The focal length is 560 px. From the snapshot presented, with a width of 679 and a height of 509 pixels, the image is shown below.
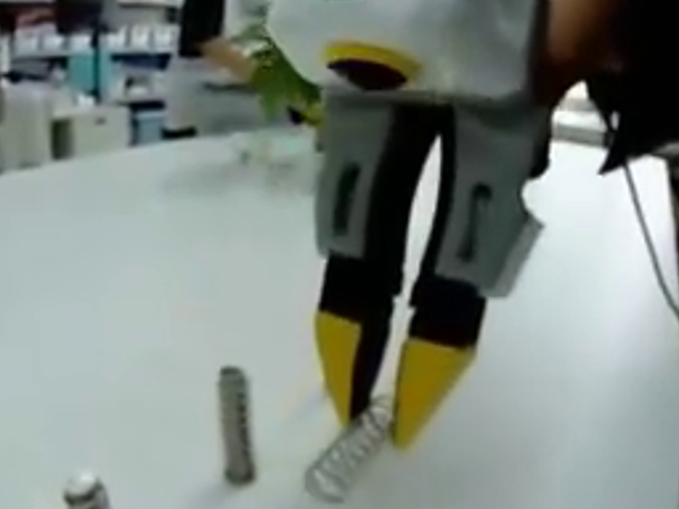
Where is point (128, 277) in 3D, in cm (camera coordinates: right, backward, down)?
(-19.9, -50.3, 2.0)

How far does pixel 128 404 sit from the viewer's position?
0.307 m

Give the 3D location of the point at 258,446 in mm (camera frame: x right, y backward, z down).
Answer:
(-43, -278, 99)

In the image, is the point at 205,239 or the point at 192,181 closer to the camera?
the point at 205,239

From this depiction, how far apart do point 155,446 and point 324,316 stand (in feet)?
0.438

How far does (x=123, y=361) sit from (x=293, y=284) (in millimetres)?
184

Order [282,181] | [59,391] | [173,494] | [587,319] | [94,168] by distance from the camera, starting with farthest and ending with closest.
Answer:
[94,168]
[282,181]
[587,319]
[59,391]
[173,494]

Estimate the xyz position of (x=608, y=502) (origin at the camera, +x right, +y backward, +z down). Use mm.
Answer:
(129, -231, 120)

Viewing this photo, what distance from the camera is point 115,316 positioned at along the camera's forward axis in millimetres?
419

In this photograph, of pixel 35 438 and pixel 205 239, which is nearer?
pixel 35 438

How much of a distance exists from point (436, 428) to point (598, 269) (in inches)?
14.33

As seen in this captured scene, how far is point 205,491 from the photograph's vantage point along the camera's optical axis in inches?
9.50

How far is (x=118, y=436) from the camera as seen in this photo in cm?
27.7

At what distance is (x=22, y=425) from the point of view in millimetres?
275

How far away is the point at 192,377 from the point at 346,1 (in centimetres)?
26.9

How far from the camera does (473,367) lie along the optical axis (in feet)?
1.187

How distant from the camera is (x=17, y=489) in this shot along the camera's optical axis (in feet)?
0.742

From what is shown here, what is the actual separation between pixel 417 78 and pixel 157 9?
537.0 centimetres

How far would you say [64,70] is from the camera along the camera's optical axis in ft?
13.110

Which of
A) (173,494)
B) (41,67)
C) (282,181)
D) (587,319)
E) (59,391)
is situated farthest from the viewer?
(41,67)

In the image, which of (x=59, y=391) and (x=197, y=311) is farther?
(x=197, y=311)

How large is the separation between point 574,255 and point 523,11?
512 millimetres

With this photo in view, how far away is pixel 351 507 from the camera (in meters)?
0.236
